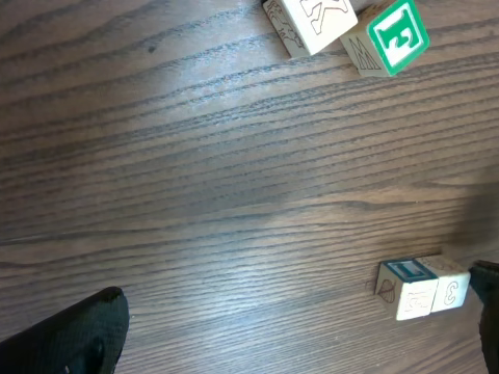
Q: Does the pale wooden letter cube located at column 405, row 290 stretch wider than 21 mm? Reply YES or NO.
A: YES
Q: Estimate the distance that separates the pale wooden letter cube located at column 405, row 290 and the pale block located at column 451, row 273.
A: 42 mm
Q: Guess how far the pale block located at column 451, row 273 is from the lens.
A: 243 mm
Q: From this vantage point, how far off is the pale wooden letter cube located at column 405, row 290?
A: 228 mm
